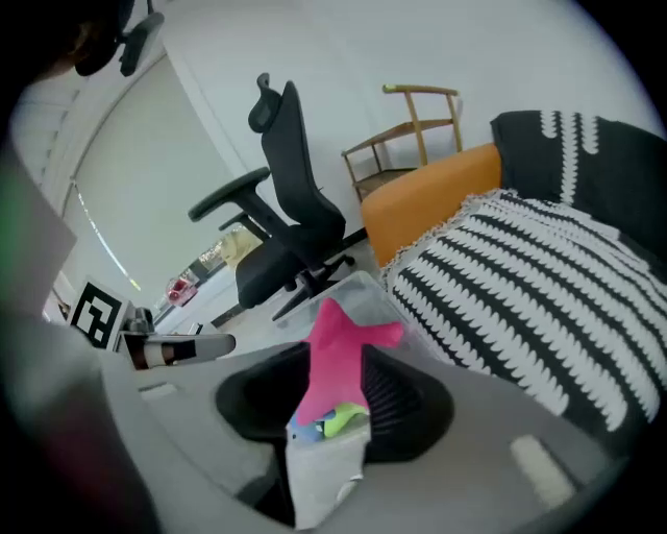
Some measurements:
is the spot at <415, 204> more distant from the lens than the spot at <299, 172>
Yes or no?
No
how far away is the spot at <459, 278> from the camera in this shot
That's 26 centimeters.
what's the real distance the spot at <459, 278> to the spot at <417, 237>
Estimated: 15 centimeters.
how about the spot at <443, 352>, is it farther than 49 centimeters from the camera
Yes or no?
No
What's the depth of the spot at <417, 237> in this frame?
Its depth is about 37 centimeters.
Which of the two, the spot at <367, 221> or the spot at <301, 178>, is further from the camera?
That's the spot at <301, 178>.
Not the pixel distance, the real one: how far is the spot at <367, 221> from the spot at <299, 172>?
Around 38 centimeters.
